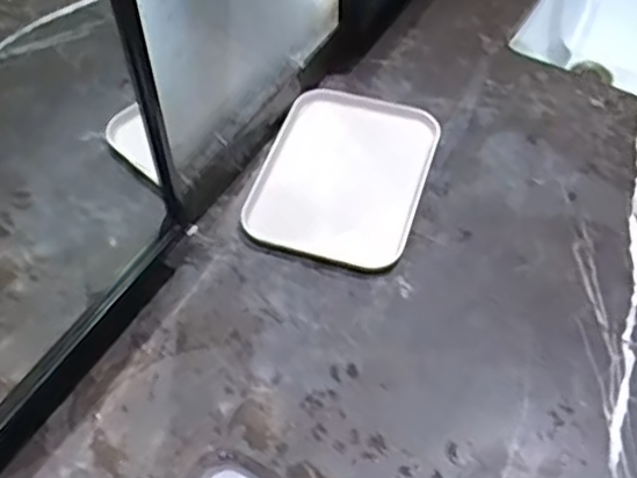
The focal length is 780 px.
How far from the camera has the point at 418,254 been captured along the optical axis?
2.264ft

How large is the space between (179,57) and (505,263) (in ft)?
1.081

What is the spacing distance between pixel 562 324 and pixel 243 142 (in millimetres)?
329

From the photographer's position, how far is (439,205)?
0.726m

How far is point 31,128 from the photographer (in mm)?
783

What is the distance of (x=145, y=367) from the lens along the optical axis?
24.71 inches

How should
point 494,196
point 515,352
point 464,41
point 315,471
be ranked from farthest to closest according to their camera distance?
point 464,41, point 494,196, point 515,352, point 315,471

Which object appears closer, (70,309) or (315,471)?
(315,471)

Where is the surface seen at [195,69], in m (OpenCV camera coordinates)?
(-0.100, -0.138, 0.632)

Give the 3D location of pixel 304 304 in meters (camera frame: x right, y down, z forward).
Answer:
(-0.012, 0.056, 0.665)

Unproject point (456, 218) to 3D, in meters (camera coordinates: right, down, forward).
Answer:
(0.127, -0.019, 0.718)

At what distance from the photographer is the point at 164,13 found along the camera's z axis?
57.0cm

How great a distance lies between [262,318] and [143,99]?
0.712 feet

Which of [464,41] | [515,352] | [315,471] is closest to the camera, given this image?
[315,471]

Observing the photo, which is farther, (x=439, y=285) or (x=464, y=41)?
(x=464, y=41)

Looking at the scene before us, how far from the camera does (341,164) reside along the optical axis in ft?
2.470

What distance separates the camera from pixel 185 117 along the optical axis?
646 millimetres

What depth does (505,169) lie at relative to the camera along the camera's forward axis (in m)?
0.755

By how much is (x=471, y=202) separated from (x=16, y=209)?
0.424 m

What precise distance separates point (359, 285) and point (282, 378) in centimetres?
10.8

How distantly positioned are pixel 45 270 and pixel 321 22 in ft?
1.190

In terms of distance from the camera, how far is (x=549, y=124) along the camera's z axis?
786 mm

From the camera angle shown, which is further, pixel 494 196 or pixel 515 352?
pixel 494 196
